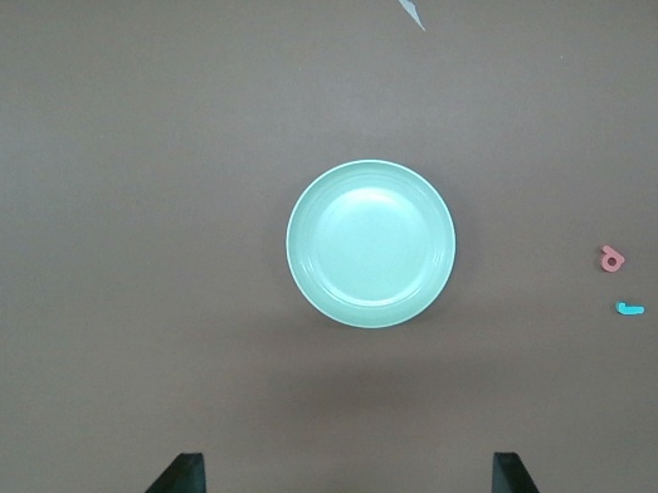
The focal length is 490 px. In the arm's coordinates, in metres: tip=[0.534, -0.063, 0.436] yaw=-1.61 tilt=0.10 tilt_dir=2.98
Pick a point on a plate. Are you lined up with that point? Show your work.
Plate: pixel (370, 242)
Spot straight below the gripper: (377, 264)
Gap right in the picture: about -0.007 m
Gap up in the picture: about 0.028 m
Picture right, in the arm's axes = (cos(yaw), sin(yaw)) = (cos(-1.61), sin(-1.61)) = (-0.039, -0.999)
Picture up, in the arm's axes = (-sin(yaw), cos(yaw)) = (0.999, -0.039)
Move = gap right * picture right + gap up * picture up = -0.007 * (-0.039, -0.999) + 0.028 * (0.999, -0.039) = (0.028, 0.006) m
Target = tip + move = (0.534, -0.063) + (0.028, 0.006) = (0.562, -0.057) m
Distance to move = sqrt(0.028^2 + 0.006^2) = 0.029 m
Lined up (within 0.02 m)? 0.029 >= 0.02, so no
